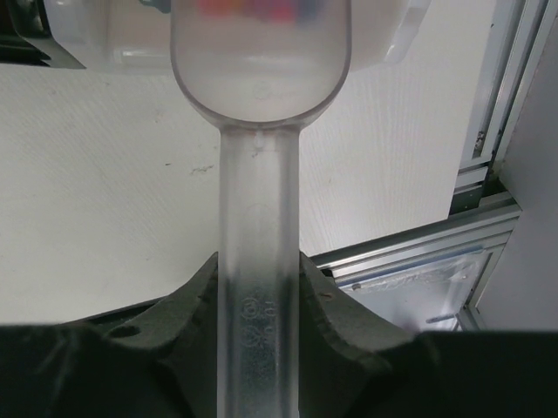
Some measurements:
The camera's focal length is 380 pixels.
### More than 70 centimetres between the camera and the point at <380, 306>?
No

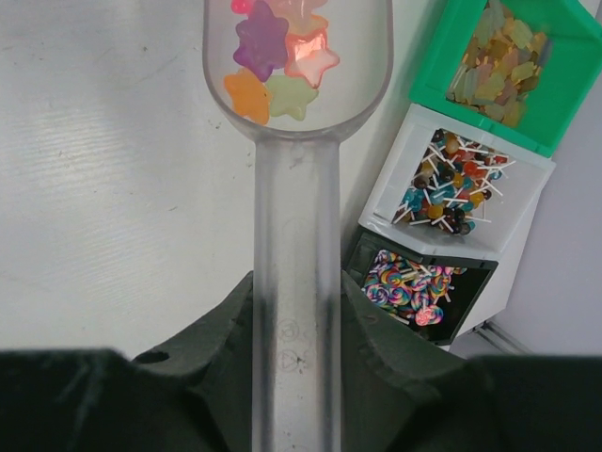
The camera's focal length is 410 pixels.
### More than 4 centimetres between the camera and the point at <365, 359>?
Yes

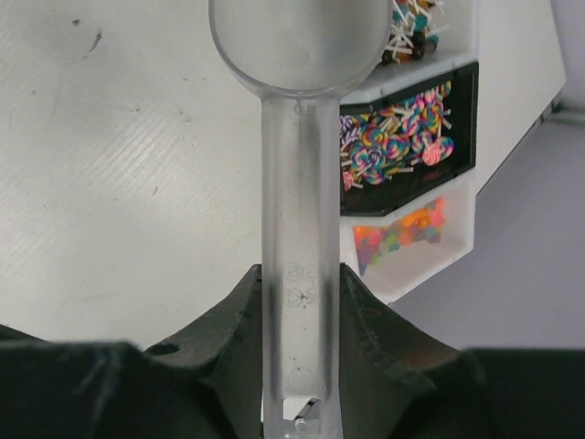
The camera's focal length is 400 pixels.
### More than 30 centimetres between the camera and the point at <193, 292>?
Yes

